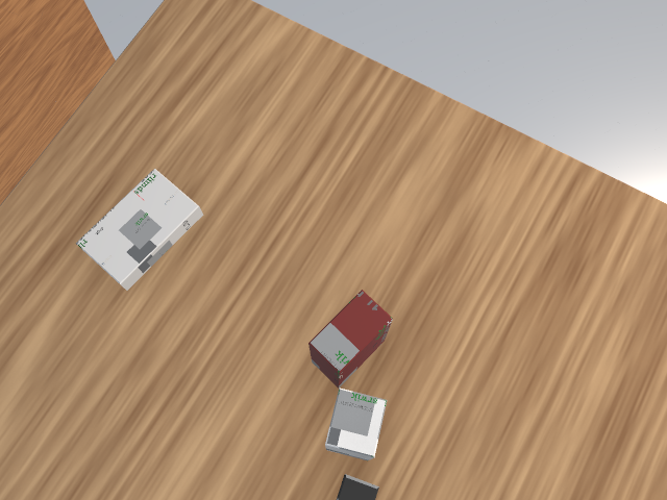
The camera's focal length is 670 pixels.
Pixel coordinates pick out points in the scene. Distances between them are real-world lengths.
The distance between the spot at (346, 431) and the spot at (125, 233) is 22.1cm.
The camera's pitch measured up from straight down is 19 degrees.
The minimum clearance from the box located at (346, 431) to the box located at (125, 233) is 16.8cm.
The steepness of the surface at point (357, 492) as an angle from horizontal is 0 degrees.
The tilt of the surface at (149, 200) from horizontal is 0 degrees.
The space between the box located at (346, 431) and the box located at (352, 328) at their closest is 0.9cm.
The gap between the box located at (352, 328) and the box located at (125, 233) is 13.6cm.
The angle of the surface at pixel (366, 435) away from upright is 90 degrees.
